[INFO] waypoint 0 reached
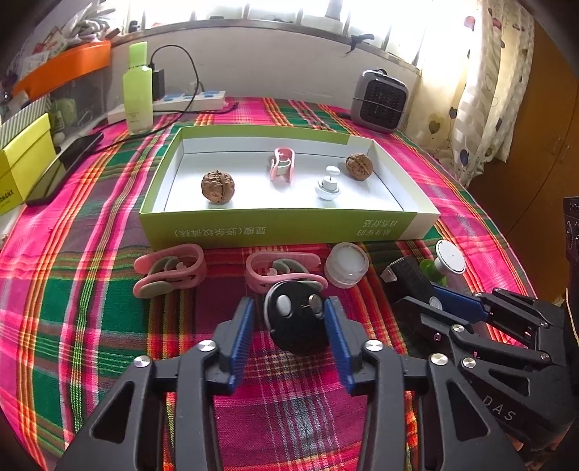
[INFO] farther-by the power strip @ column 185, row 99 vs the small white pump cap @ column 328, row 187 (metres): 0.127
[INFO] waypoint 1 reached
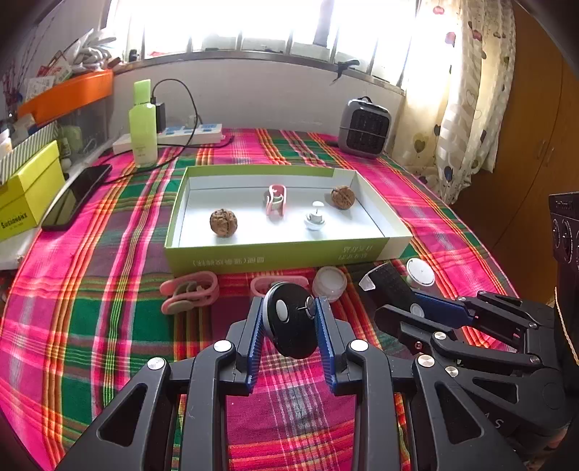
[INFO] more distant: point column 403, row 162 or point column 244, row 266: point column 403, row 162
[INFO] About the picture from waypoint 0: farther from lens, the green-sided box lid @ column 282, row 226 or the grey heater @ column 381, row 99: grey heater
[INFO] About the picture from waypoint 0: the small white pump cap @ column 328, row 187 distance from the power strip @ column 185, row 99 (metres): 0.347
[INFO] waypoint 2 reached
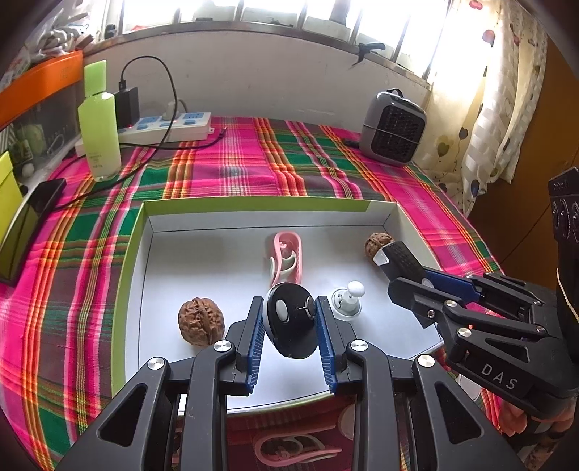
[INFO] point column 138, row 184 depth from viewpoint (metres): 0.206
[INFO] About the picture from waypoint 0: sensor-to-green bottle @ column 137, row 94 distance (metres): 0.214
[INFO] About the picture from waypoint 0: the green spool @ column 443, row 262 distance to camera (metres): 0.139
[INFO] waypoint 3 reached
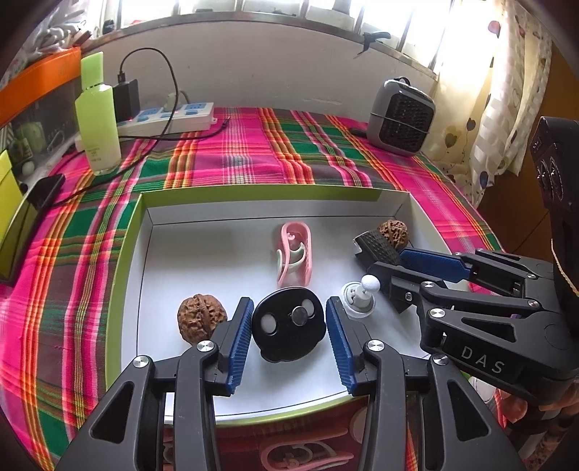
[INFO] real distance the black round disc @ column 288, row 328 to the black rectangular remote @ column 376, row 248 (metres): 0.089
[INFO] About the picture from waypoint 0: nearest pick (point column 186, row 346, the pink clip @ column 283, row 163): point column 186, row 346
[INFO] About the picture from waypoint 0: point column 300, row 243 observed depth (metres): 0.162
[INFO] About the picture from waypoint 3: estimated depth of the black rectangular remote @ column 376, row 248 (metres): 0.156
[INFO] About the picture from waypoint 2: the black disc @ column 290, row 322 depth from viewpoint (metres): 0.103
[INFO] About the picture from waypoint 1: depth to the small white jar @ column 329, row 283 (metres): 0.178
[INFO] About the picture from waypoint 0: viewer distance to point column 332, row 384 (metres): 0.105
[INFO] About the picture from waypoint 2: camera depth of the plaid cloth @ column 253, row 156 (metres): 0.284
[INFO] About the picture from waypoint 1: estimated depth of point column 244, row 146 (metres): 0.412
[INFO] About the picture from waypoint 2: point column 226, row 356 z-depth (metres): 0.072
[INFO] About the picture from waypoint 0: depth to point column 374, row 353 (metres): 0.071
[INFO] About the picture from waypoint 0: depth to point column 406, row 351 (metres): 0.122
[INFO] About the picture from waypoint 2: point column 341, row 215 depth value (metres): 0.208
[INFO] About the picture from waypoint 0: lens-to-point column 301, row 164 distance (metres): 0.241
